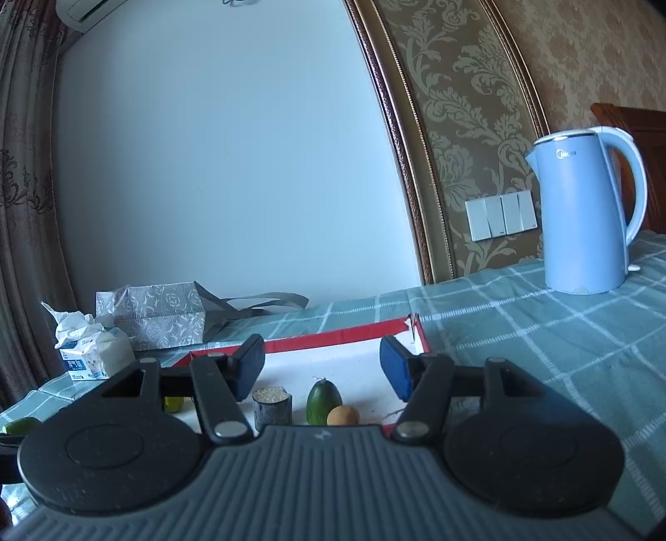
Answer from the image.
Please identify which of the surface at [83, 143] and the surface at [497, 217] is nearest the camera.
The surface at [497, 217].
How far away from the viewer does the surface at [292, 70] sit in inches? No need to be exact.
~28 inches.
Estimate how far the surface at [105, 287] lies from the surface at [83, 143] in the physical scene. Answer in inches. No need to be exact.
~22 inches.
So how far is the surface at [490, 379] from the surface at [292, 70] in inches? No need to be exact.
~33 inches.
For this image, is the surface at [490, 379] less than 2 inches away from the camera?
No.
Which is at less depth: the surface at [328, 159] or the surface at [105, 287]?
The surface at [328, 159].
